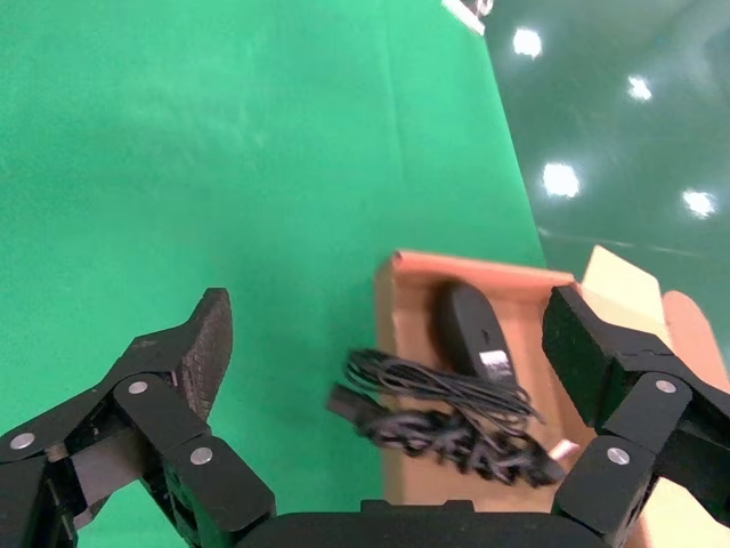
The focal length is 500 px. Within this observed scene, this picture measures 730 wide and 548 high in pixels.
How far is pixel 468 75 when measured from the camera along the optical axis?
23.98 inches

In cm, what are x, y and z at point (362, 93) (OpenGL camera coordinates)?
(-0.3, 19.3, -53.2)

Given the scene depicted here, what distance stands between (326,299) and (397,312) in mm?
58

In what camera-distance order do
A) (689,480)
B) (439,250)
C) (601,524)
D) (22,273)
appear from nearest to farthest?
(601,524)
(689,480)
(22,273)
(439,250)

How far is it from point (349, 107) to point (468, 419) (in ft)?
1.087

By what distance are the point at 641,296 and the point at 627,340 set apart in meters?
0.443

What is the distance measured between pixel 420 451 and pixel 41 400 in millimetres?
250

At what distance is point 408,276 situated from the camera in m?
0.400

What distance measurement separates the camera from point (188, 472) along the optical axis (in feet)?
0.257

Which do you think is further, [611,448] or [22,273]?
[22,273]

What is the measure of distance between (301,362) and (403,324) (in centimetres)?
8.7

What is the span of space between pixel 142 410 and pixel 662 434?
3.69 inches

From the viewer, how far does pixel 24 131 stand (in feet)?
1.268

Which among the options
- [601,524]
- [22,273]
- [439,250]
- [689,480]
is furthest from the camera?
[439,250]

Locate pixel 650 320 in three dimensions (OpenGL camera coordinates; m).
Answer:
(0.287, -0.047, -0.500)

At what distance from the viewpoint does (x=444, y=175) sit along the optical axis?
20.33 inches

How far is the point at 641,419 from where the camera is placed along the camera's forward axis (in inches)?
3.55

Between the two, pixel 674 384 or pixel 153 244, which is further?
pixel 153 244

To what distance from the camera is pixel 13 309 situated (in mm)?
328

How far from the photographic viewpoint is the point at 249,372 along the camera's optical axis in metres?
0.359

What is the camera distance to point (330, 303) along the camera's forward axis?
40.5cm

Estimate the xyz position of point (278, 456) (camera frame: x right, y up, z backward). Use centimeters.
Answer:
(-6.0, -12.6, -34.1)
